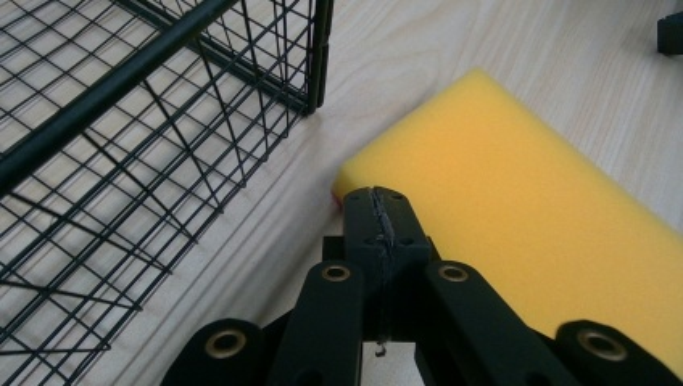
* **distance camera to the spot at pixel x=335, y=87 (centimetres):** 15.8
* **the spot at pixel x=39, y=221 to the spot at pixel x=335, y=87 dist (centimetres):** 12.4
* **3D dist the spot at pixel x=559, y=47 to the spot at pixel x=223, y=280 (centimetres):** 19.9
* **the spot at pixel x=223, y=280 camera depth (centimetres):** 12.1
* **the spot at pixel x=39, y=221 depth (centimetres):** 12.1
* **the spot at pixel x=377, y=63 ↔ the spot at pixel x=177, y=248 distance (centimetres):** 11.9
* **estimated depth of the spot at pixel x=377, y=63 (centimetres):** 16.6
